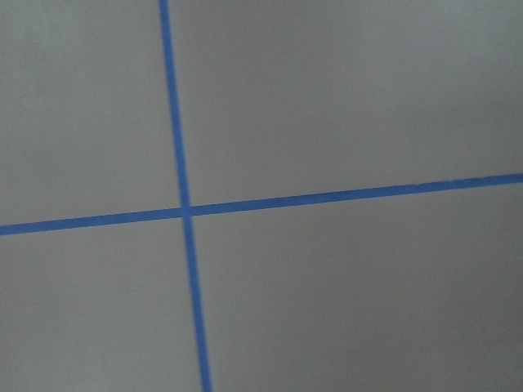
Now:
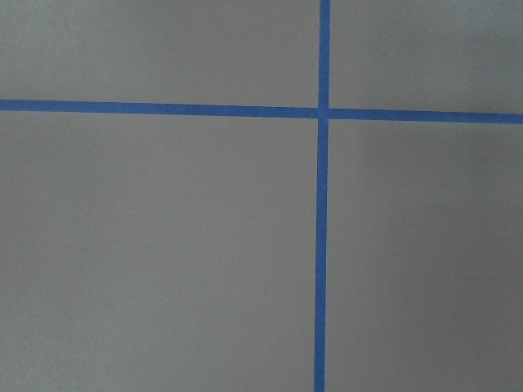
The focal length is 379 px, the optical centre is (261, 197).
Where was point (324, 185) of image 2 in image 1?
[194, 278]
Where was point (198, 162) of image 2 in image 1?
[79, 270]
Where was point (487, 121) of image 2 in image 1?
[341, 199]
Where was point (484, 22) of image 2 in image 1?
[326, 108]
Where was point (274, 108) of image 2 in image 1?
[141, 212]
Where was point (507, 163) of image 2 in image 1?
[366, 237]
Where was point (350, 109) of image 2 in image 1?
[210, 205]
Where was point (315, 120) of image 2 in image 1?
[180, 218]
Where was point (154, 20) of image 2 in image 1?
[31, 149]
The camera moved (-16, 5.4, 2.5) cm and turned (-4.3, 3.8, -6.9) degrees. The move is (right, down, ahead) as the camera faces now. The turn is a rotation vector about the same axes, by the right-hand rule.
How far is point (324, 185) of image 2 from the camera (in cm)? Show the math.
Same point in image 1: (194, 278)
Lens distortion: small
With the camera's turn undone = (194, 278) rotated by (4.3, -3.8, 6.9) degrees = (161, 240)
Shift in x = 161 - 324 = -163 px
Pixels from centre = 161 - 261 = -100 px
Depth = (focal length × move right - pixels from centre × move ahead) / shift = (379 × (-16) - (-100) × 2.5) / (-163) = (-6064 - (-250)) / (-163) = -5814 / (-163) = 35.7 cm
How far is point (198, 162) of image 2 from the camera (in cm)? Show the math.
Same point in image 1: (79, 270)
Lens distortion: small
With the camera's turn undone = (79, 270) rotated by (4.3, -3.8, 6.9) degrees = (43, 219)
Shift in x = 43 - 198 = -155 px
Pixels from centre = 43 - 261 = -218 px
Depth = (focal length × move right - pixels from centre × move ahead) / shift = (379 × (-16) - (-218) × 2.5) / (-155) = (-6064 - (-545)) / (-155) = -5519 / (-155) = 35.6 cm
